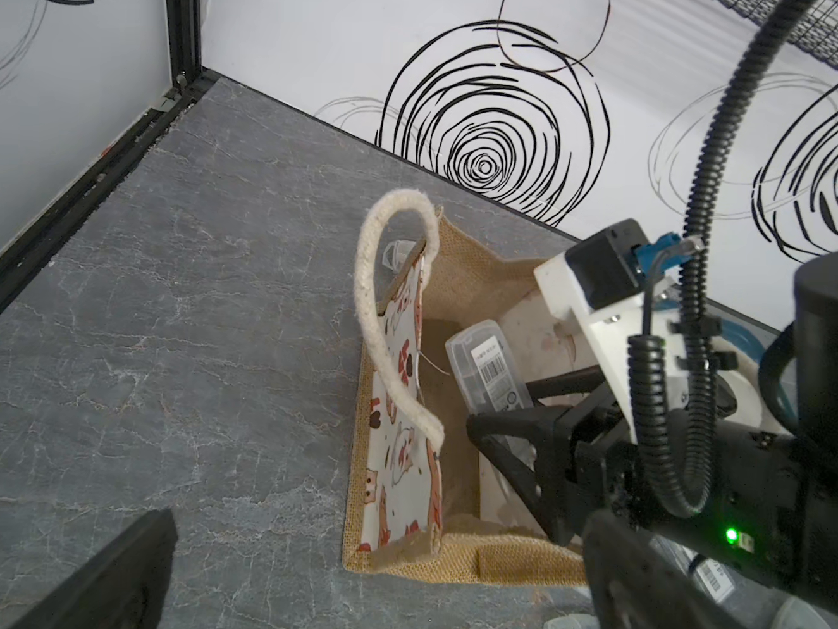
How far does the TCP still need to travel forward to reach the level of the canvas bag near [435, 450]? 0.094 metres.
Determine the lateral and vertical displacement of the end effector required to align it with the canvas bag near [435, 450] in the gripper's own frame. Right by 0.029 metres, down by 0.079 metres.
